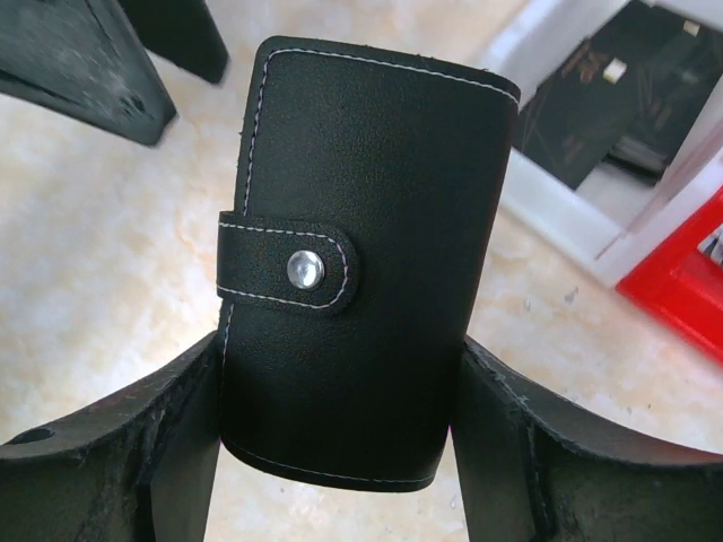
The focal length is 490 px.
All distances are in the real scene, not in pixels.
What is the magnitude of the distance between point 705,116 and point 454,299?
0.272m

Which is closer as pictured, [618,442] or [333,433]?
[618,442]

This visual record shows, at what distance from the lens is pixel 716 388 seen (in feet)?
0.853

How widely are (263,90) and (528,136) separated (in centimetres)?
20.7

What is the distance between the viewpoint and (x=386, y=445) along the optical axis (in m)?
0.118

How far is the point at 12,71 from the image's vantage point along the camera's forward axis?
0.343ft

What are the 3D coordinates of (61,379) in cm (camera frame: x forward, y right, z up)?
(31.6, -19.8, -7.2)

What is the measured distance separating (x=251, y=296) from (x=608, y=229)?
0.200 m

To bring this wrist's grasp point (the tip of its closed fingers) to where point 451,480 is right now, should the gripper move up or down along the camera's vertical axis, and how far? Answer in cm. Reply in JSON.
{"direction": "down", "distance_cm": 9.4}

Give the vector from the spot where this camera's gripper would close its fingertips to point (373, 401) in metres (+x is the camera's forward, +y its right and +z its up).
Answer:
(-0.034, 0.009, -0.009)

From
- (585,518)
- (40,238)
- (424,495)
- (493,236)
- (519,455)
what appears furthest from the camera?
(40,238)

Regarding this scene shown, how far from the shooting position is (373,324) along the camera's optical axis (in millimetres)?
113

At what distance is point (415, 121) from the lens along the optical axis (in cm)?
11.0

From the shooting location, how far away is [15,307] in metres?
0.333

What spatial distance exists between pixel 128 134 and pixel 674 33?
12.12 inches

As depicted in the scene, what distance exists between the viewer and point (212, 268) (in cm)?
31.8

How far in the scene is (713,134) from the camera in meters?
0.270

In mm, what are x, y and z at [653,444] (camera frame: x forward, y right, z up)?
(70, 42, -25)

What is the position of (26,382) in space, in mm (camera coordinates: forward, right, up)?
(320, -224, -74)

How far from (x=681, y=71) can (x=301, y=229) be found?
277mm

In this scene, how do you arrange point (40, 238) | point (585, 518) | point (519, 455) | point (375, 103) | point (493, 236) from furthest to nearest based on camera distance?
point (40, 238) → point (493, 236) → point (375, 103) → point (519, 455) → point (585, 518)

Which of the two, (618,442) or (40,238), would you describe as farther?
(40,238)

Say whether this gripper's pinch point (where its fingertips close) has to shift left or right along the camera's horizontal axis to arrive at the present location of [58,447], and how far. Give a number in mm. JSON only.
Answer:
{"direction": "left", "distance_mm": 35}

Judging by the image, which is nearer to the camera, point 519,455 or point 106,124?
point 519,455

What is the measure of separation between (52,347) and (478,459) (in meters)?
0.317

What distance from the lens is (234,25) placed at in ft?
1.174

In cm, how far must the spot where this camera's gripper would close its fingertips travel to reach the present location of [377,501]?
16.4
